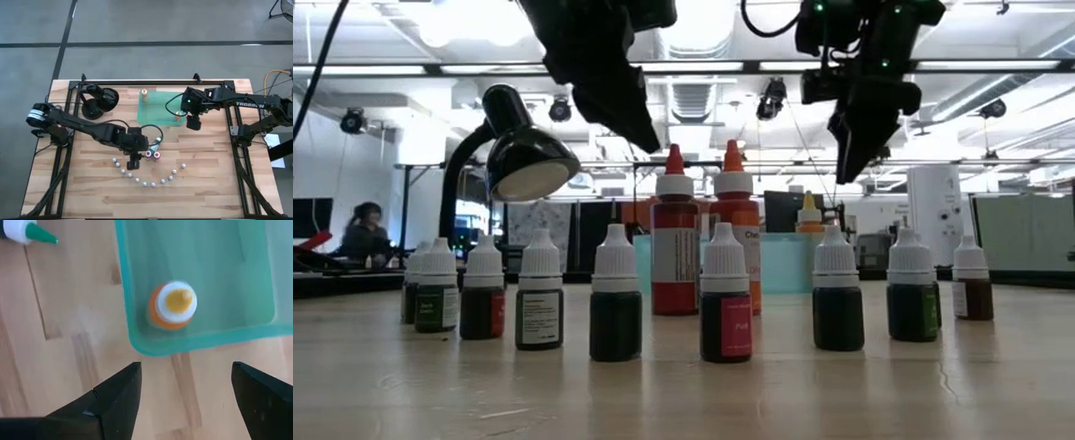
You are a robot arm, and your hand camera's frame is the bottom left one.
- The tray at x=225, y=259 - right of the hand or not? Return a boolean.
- True
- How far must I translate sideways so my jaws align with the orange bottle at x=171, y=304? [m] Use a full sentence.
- The TCP must translate sideways to align with the orange bottle at x=171, y=304, by 0.011 m to the left.
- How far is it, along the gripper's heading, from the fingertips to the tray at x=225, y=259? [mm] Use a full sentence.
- The approach depth from the fingertips to the tray at x=225, y=259 is about 165 mm.
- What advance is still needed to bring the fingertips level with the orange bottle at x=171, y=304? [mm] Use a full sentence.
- The along-axis distance from the fingertips to the orange bottle at x=171, y=304 works out to 38 mm.
